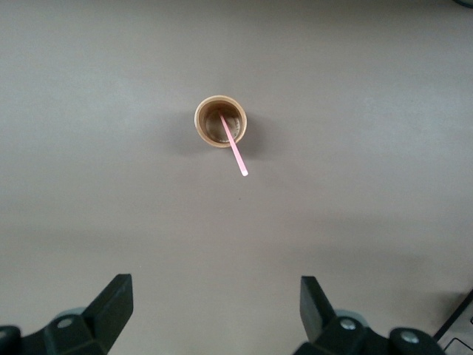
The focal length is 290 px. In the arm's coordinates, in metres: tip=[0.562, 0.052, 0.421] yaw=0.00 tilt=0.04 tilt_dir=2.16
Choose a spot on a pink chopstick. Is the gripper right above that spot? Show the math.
Pink chopstick: pixel (244, 170)
Spot straight below the gripper: (235, 190)
Error right in the image: about 0.017 m
Error up in the image: about 0.051 m
Image right, in the arm's axes = (cos(yaw), sin(yaw)) = (cos(0.00), sin(0.00)) = (1.000, 0.000)
Image up, in the arm's axes = (-sin(yaw), cos(yaw)) = (0.000, 1.000)
Move = error right * image right + error up * image up = 0.017 * (1.000, 0.000) + 0.051 * (0.000, 1.000) = (0.017, 0.051) m
Goal = tip + move = (0.562, 0.052) + (0.017, 0.051) = (0.579, 0.103) m
Length of the move = sqrt(0.017^2 + 0.051^2) = 0.054 m
Lined up (within 0.02 m)? 0.054 >= 0.02, so no
